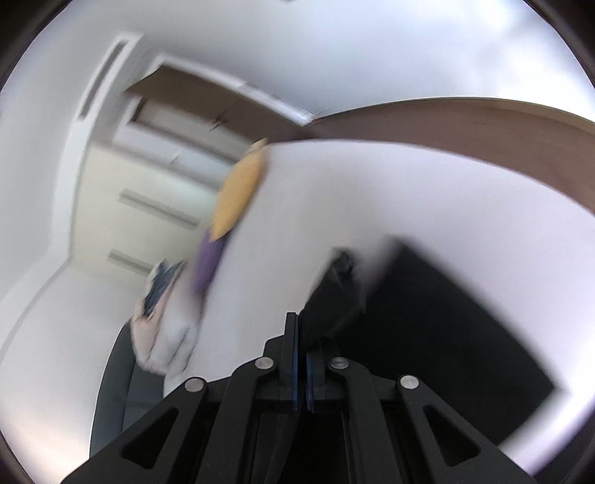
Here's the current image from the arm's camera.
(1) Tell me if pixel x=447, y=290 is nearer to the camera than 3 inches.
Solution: No
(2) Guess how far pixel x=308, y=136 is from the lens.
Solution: That's 215.2 centimetres.
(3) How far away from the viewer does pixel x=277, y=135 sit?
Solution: It's about 218.3 centimetres away.
